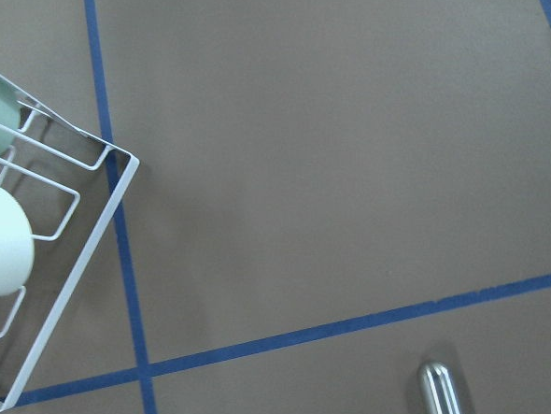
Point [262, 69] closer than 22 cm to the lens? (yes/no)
No
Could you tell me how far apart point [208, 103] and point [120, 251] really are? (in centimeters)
Roughly 14.9 cm
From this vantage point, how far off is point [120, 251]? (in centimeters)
Roughly 36.5 cm
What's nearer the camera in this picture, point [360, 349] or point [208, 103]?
Point [360, 349]
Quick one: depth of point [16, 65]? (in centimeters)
Roughly 41.2 cm
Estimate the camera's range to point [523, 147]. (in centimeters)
Roughly 35.0 cm
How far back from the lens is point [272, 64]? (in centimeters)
Roughly 38.7 cm
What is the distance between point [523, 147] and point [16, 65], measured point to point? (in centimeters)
Roughly 45.9 cm
